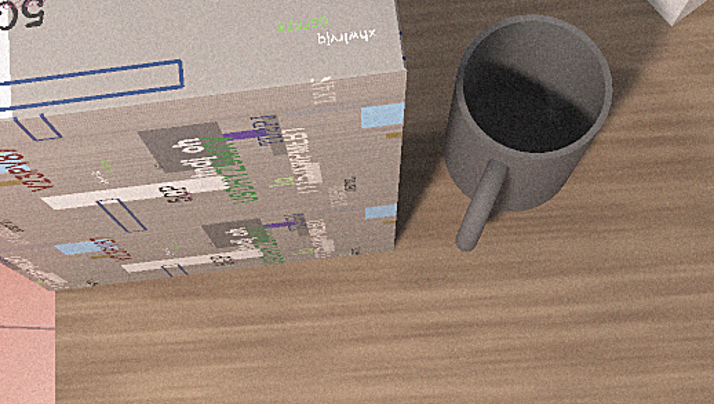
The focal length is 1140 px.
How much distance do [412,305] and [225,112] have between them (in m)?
0.262

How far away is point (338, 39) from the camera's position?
0.332 metres

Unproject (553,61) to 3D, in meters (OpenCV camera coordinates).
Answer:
(0.094, -0.068, 0.553)

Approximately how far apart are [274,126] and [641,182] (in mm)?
291

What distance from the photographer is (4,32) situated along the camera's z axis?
335 mm

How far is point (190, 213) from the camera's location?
0.463m

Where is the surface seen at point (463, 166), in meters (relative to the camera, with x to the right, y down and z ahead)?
(0.052, -0.018, 0.560)

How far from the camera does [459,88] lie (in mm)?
508

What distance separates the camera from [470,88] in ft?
1.896

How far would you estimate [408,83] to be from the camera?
61.5 cm

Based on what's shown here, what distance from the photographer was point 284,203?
46.7 centimetres

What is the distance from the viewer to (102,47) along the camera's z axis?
33.3 centimetres
